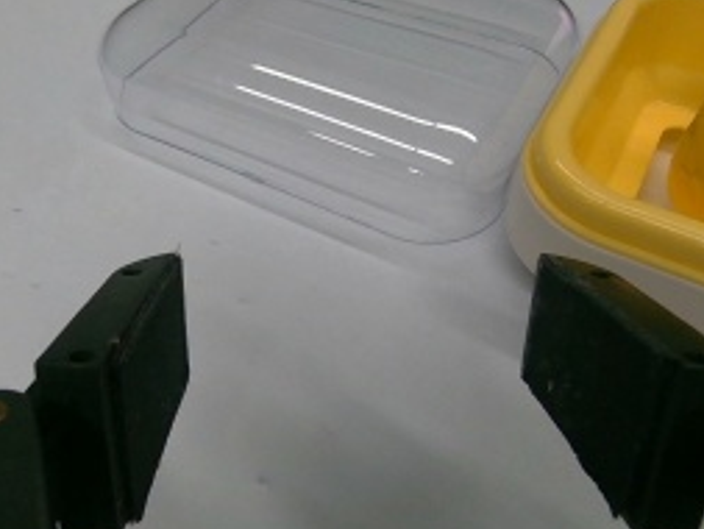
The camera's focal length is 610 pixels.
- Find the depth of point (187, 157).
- 7.0 inches
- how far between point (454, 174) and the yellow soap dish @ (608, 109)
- 1.6 inches
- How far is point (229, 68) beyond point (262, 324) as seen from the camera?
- 2.3 inches
